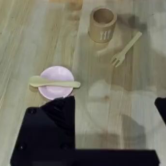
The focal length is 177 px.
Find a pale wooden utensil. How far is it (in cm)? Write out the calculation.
Position in the image: (55, 83)
Edges: (28, 81), (79, 82)
Size in pixels = sqrt((79 - 28)^2 + (82 - 81)^2) = 51 px
True size ≈ 10.9 cm
Distance = focal length * true size / size in pixels = 177 * 10.9 / 51 = 37.8 cm
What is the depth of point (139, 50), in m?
0.415
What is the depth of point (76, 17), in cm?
45.7
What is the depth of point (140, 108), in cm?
36.7
